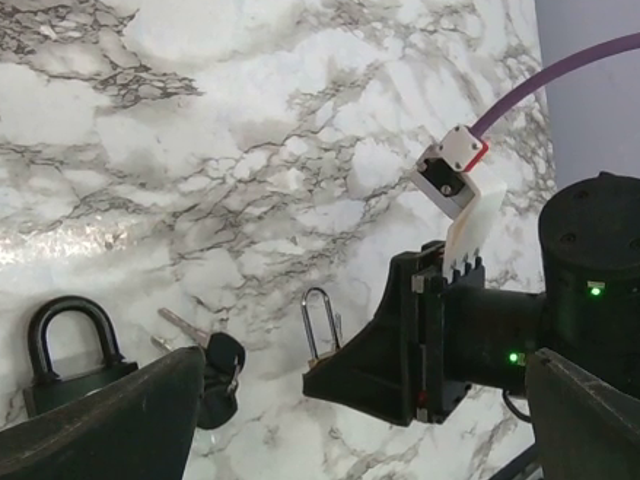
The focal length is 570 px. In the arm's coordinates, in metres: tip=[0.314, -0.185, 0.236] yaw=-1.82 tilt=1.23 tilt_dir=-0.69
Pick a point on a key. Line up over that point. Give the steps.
Key: pixel (226, 355)
Spot straight below the gripper: (53, 365)
Gap right in the picture: about 0.102 m
Gap up in the picture: about 0.008 m
Picture right, in the arm's axes = (cos(yaw), sin(yaw)) = (cos(-1.82), sin(-1.82)) = (-0.247, -0.969)
Picture up, in the arm's axes = (-sin(yaw), cos(yaw)) = (0.969, -0.247)
Move = gap right * picture right + gap up * picture up = 0.102 * (-0.247, -0.969) + 0.008 * (0.969, -0.247) = (-0.017, -0.101) m
New position = tip + move = (0.314, -0.185) + (-0.017, -0.101) = (0.297, -0.286) m
Distance to move = sqrt((-0.017)^2 + (-0.101)^2) = 0.102 m
Already lined up (within 0.02 m)? 0.102 >= 0.02, so no
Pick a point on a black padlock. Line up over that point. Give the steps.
Black padlock: pixel (51, 391)
Spot straight below the gripper: (53, 365)
Gap right in the picture: about -0.003 m
Gap up in the picture: about -0.012 m
Picture right, in the arm's axes = (cos(yaw), sin(yaw)) = (cos(-1.82), sin(-1.82)) = (-0.247, -0.969)
Picture up, in the arm's axes = (-sin(yaw), cos(yaw)) = (0.969, -0.247)
Move = gap right * picture right + gap up * picture up = -0.003 * (-0.247, -0.969) + (-0.012) * (0.969, -0.247) = (-0.011, 0.006) m
New position = tip + move = (0.314, -0.185) + (-0.011, 0.006) = (0.303, -0.179) m
Distance to move = sqrt((-0.011)^2 + 0.006^2) = 0.013 m
Already lined up (within 0.02 m)? 0.013 < 0.02, so yes
